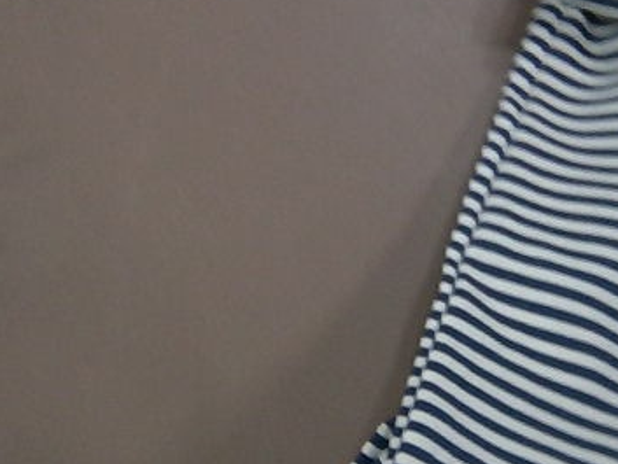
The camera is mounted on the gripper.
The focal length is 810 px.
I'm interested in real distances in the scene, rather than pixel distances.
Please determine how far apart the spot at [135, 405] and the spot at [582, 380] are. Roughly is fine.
0.12 m
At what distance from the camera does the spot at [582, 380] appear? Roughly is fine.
0.22 m
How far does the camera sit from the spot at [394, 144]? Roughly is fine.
0.25 m
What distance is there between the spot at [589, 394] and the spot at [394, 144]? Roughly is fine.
0.09 m
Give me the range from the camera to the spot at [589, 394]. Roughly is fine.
0.22 m
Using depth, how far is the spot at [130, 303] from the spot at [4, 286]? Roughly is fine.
0.04 m
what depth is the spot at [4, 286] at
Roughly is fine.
0.23 m
